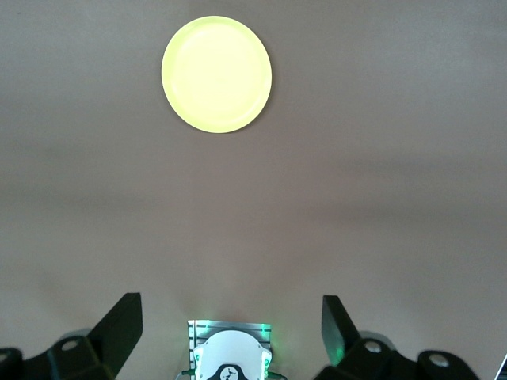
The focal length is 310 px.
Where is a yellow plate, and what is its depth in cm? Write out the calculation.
Pixel: (215, 62)
Endpoints: (216, 17), (216, 132)
Apparent span = 132 - 17 = 115 px
Real span: about 18.7 cm
Distance = focal length * real span / apparent span = 310 * 18.7 / 115 = 50.4 cm
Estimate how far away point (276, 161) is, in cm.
57.9
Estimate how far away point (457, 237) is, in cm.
62.5
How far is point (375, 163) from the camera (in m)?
0.58
